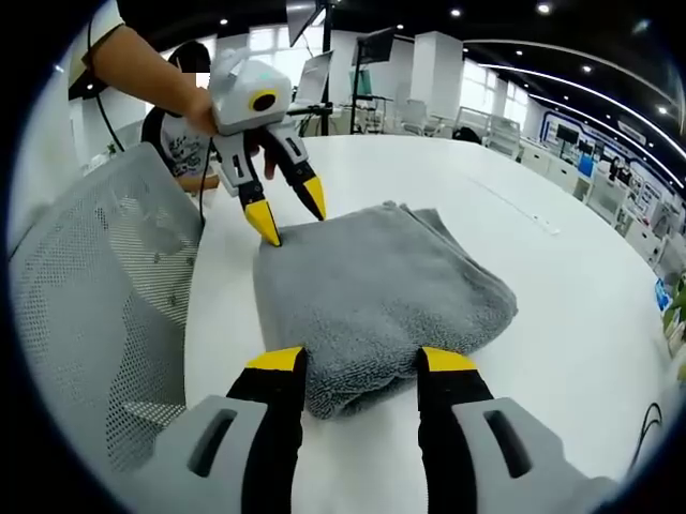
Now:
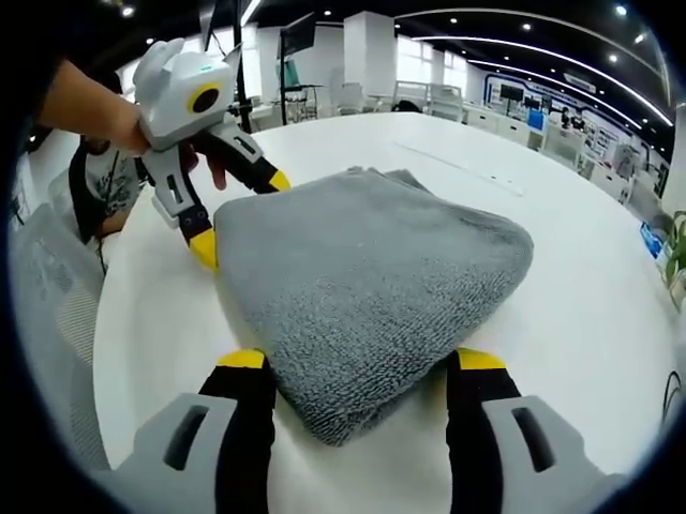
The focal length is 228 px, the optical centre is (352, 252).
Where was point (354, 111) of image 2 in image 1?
[416, 129]
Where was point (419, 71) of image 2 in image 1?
[482, 98]
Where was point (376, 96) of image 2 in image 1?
[439, 118]
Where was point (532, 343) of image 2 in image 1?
[540, 323]
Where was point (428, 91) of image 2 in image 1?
[489, 121]
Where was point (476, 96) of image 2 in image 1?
[533, 132]
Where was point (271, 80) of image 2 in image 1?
[343, 84]
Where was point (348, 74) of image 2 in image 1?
[414, 91]
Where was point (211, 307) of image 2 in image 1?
hidden
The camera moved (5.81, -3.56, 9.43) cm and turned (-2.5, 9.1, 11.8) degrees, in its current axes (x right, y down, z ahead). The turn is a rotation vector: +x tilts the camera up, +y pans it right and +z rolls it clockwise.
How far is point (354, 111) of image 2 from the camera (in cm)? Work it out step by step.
Same point in image 1: (416, 129)
Lens distortion: too large to triangulate
Depth ~ 288.0 cm
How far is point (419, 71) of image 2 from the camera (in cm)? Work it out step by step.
Same point in image 1: (482, 98)
Lens distortion: too large to triangulate
Depth ~ 404.9 cm
